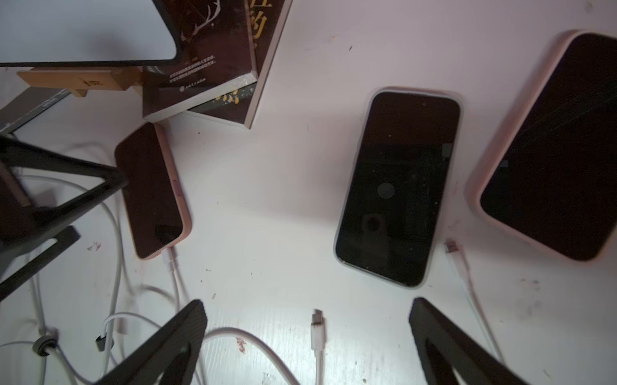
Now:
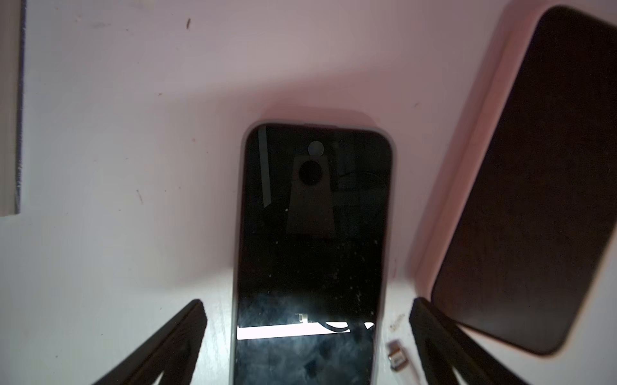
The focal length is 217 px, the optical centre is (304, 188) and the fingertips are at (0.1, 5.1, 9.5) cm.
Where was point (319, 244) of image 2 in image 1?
[407, 156]
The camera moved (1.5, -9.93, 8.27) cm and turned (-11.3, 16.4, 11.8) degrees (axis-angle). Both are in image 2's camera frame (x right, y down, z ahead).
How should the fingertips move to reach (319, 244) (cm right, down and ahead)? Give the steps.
Same point in image 1: (407, 156)
Lens distortion: small
Without the rotation = (407, 156) rotated by (11.3, -16.4, -11.8) degrees = (330, 101)
Parallax in y = 101 - 244 = -143 px
Pixels from centre = 101 - 188 = -87 px
Depth = (focal length × move down - pixels from centre × move ahead) / parallax = (217 × (-9.93) - (-87) × 8.27) / (-143) = (-2154.81 - (-719.49)) / (-143) = -1435.32 / (-143) = 10.0 cm
Right of the camera ≈ 0.7 cm
Down from the camera ≈ 2.4 cm
Offset = (right, down, depth) - fingertips = (0.7, 2.4, 10.0) - (0.1, 5.1, 9.5) = (0.6, -2.7, 0.5) cm
Between the fingers? no
